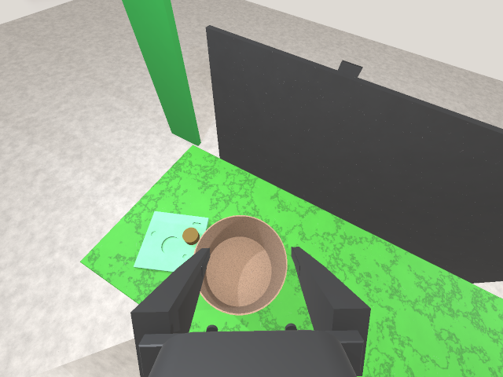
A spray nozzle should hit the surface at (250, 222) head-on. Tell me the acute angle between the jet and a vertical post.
87 deg

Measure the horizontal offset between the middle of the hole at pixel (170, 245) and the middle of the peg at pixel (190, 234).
2.5 inches

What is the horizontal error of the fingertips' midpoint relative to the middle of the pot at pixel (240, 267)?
1.6 inches

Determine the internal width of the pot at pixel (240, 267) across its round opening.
7.9 inches

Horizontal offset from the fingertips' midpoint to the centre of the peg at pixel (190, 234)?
7.6 inches

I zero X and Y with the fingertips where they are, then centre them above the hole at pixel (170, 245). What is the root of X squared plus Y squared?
9.0 inches

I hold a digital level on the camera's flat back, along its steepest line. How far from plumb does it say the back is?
60 deg

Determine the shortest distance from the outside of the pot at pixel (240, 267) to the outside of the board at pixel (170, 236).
0.8 inches

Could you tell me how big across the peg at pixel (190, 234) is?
1.7 inches

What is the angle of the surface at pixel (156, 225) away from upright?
90 deg

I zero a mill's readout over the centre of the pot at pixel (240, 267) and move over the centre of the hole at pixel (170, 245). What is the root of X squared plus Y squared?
8.2 inches

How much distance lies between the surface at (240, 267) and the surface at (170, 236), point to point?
8.9 inches

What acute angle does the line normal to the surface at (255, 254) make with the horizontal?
90 deg

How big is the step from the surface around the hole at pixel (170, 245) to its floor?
0.3 inches

